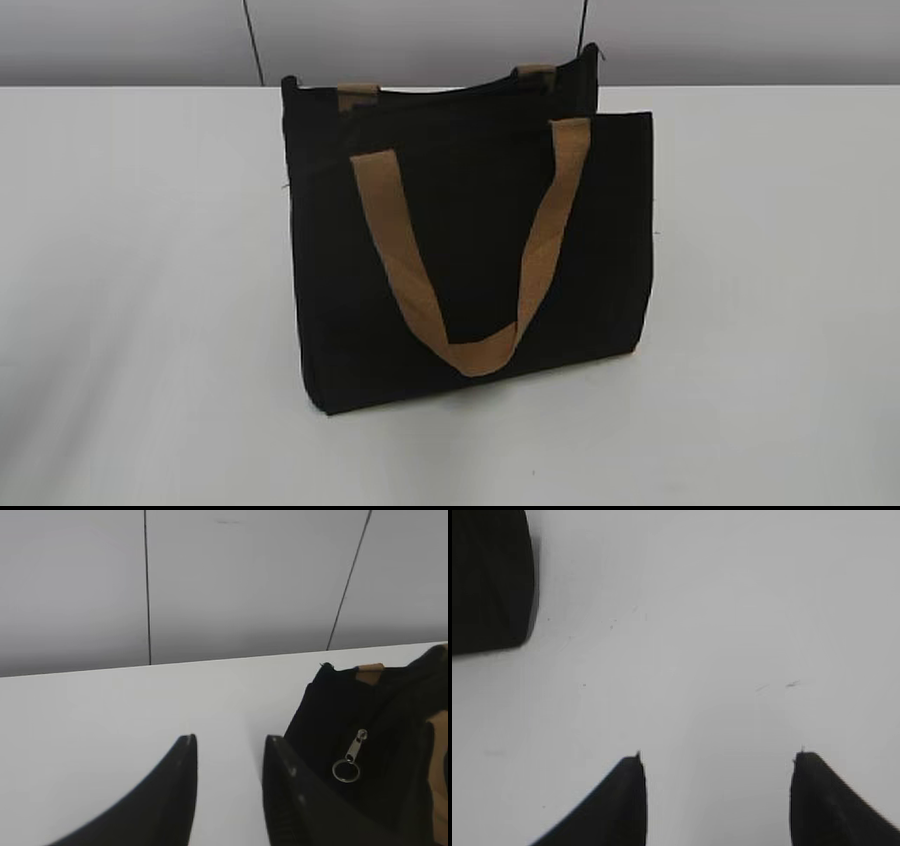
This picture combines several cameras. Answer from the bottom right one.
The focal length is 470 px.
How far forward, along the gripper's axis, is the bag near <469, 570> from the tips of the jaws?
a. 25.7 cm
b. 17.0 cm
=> a.
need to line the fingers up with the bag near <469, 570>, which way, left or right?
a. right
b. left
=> b.
